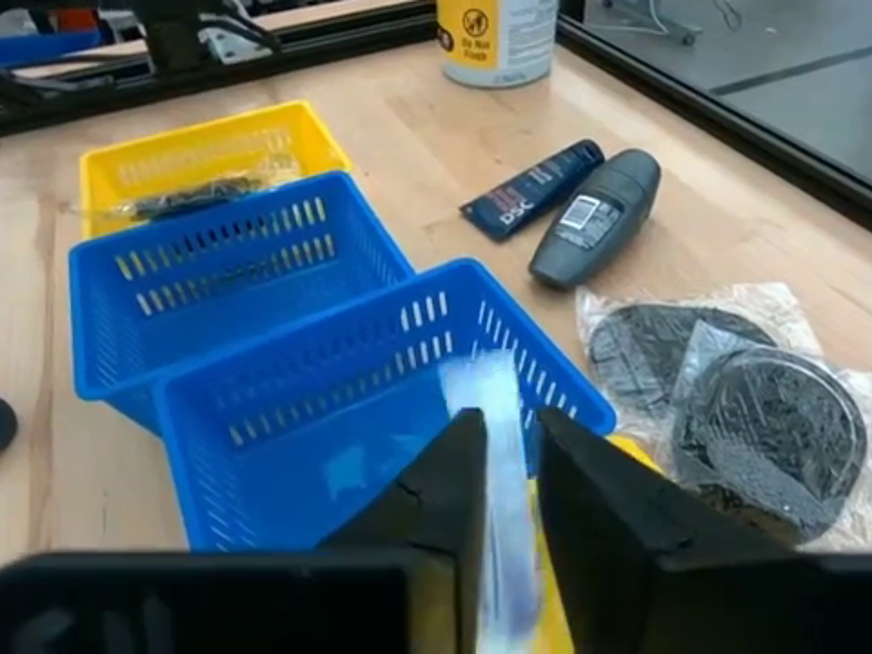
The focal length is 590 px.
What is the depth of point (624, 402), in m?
0.284
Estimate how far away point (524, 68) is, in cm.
53.2
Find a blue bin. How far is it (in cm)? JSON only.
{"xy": [198, 280], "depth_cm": 34.1}
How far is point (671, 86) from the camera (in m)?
0.492
